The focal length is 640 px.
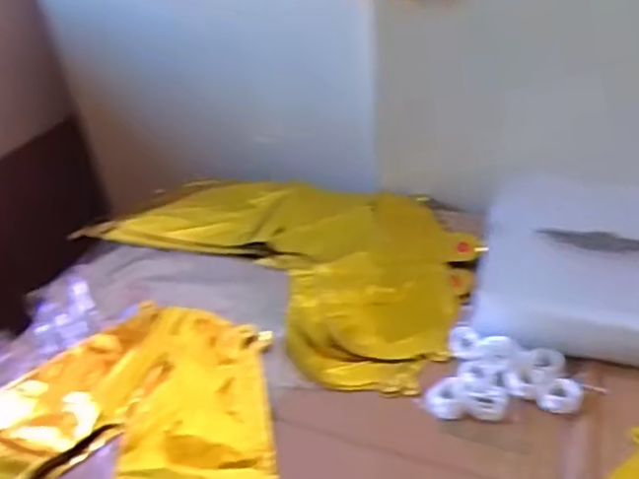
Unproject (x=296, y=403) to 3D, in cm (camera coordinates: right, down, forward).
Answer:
(-1.8, 12.6, 49.4)

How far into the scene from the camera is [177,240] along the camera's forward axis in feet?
2.34

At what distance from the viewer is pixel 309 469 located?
0.44 metres

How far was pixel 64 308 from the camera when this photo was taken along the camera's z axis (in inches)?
24.68

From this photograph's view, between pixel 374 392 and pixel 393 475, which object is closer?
pixel 393 475

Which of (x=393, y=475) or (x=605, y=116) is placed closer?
(x=393, y=475)

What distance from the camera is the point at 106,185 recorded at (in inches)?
42.48

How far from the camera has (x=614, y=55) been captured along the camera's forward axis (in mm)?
724

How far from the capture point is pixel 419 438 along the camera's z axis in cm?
46.2

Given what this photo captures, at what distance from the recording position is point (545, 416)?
1.537ft

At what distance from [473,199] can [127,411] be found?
0.47 meters

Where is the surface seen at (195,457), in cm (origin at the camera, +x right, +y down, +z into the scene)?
(-8.8, 15.6, 45.9)

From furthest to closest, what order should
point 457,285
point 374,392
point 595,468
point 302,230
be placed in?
point 302,230 → point 457,285 → point 374,392 → point 595,468

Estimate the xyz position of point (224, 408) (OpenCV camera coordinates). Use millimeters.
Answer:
(-73, 130, 495)

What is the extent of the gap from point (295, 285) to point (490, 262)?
0.18 meters

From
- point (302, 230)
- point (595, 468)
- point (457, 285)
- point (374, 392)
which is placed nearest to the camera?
point (595, 468)

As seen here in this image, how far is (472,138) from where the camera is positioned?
77.0 cm

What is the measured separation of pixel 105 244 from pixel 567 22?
57.9 centimetres

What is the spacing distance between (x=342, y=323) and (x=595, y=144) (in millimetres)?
390

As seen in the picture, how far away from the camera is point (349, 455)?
45.3 centimetres

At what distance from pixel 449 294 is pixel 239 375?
202 millimetres

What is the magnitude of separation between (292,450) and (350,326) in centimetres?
14.1

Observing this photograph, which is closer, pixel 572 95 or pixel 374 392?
pixel 374 392
